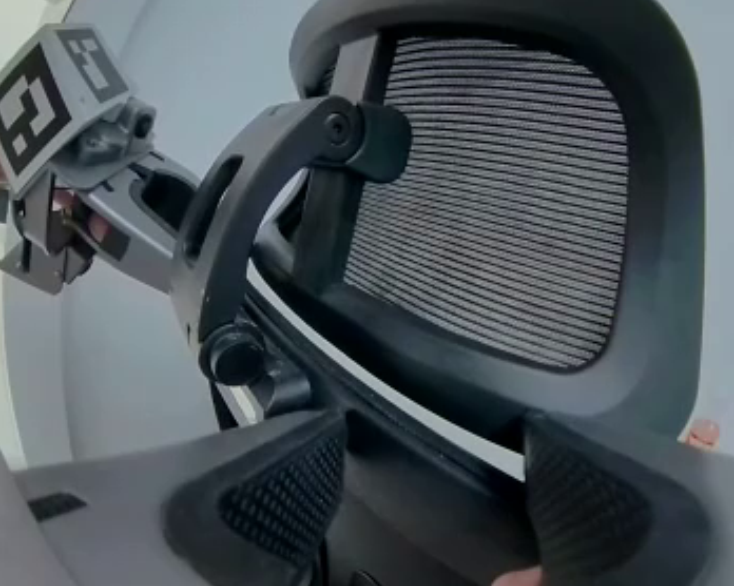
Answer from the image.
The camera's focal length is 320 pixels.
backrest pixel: <496, 203>
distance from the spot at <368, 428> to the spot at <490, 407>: 4.0 centimeters
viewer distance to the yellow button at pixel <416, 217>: Can't see any yellow button
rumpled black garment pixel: Not in this picture
